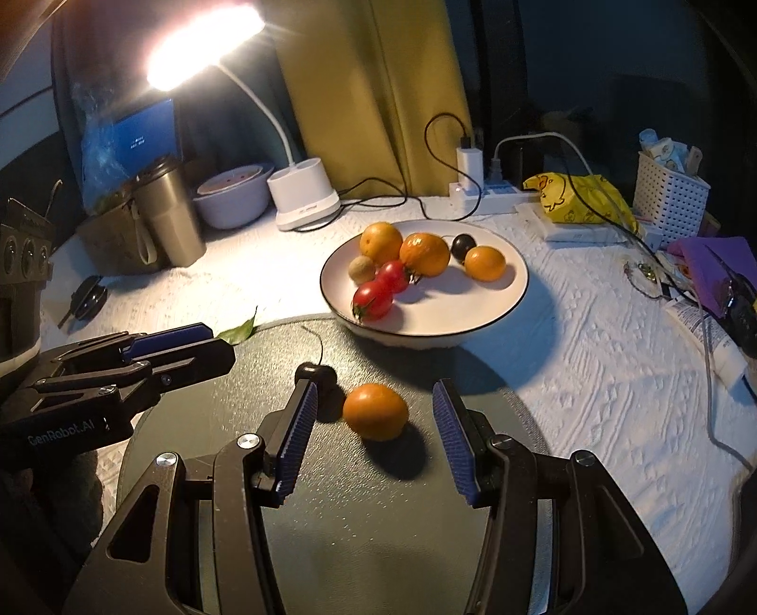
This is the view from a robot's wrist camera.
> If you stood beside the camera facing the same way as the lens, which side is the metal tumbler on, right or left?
left
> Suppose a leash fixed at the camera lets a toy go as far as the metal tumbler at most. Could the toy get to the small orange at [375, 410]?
yes
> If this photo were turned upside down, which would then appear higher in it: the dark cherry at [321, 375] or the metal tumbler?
the dark cherry
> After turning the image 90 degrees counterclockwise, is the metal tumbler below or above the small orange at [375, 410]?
below
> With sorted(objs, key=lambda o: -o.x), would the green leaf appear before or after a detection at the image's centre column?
after
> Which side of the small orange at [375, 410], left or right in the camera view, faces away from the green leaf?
right
